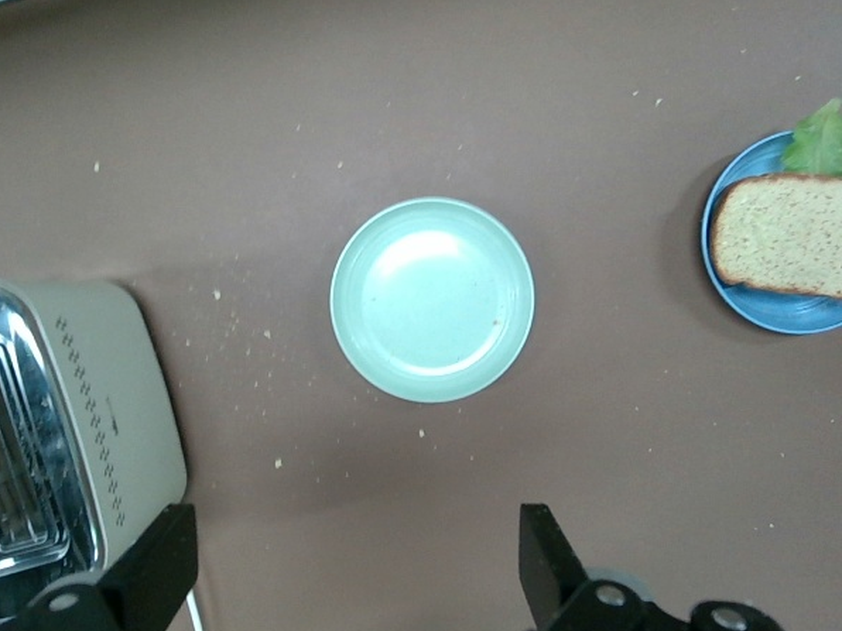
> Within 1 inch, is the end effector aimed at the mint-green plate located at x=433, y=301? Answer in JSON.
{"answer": false}
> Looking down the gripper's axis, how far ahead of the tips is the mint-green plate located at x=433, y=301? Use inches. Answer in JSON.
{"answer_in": 15.4}
